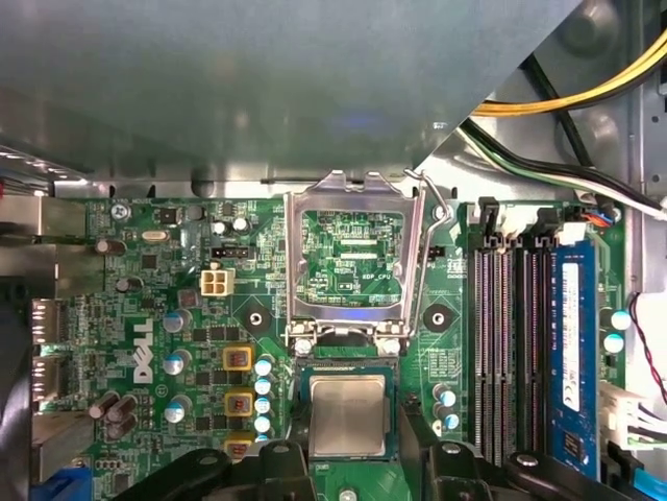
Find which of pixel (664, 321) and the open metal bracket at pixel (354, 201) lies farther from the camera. pixel (664, 321)
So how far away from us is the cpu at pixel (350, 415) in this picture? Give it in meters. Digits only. 0.166
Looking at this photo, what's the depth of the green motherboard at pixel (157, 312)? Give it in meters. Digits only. 0.170
